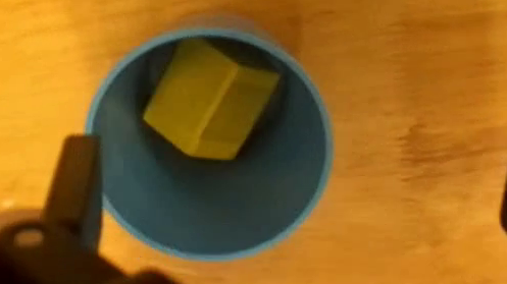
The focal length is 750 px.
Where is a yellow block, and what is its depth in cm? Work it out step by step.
Pixel: (206, 103)
Edge pixels: (182, 153), (232, 58)
Span in the image = √((232 − 182)² + (153 − 58)²) = 107 px
Actual span ≈ 4.2 cm
Depth = focal length × actual span / span in the image = 750 × 4.2 / 107 = 29.4 cm
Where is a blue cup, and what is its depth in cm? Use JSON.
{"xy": [222, 216], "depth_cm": 27.0}
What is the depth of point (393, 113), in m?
0.317
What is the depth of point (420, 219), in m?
0.330
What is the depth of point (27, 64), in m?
0.326
